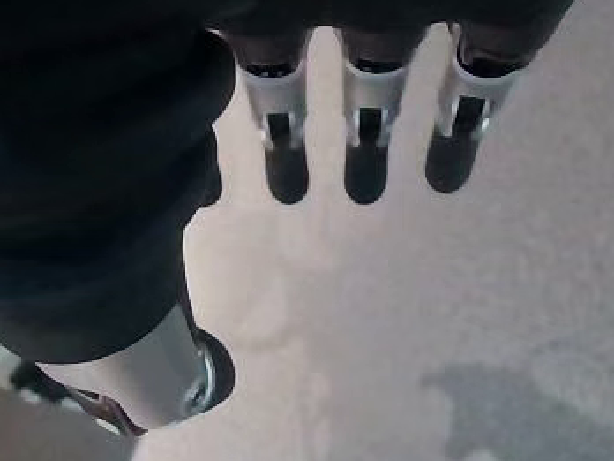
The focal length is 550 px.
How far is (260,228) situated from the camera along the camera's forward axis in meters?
0.657

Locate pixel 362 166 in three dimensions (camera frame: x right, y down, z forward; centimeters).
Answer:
(2.0, -2.2, 20.7)

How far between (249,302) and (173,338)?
1.455ft

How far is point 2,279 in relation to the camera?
0.229ft

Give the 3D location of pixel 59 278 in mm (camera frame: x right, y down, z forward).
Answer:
(-33, 6, 73)

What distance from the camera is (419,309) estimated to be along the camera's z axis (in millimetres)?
552

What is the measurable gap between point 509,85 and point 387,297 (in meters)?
0.425

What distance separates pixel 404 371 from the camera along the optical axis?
53.2 cm

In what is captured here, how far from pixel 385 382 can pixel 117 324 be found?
46.8 cm

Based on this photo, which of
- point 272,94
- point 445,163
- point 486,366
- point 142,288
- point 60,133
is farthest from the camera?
point 486,366

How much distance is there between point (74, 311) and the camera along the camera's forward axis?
0.084 m

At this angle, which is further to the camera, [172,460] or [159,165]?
[172,460]

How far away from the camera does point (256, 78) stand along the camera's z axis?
0.475 ft

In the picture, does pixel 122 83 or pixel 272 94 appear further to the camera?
pixel 272 94

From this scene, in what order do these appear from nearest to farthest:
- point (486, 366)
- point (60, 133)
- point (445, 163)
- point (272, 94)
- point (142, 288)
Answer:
1. point (60, 133)
2. point (142, 288)
3. point (272, 94)
4. point (445, 163)
5. point (486, 366)

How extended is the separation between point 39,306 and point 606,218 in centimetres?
55.0

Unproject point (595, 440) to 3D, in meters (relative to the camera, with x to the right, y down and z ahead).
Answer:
(0.247, 0.179, 0.458)

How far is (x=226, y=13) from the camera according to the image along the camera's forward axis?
0.062 m

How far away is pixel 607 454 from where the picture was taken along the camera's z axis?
451 millimetres

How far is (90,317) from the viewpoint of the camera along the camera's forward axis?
0.293 feet

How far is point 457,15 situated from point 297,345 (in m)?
0.523

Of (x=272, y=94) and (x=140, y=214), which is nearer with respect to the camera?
(x=140, y=214)
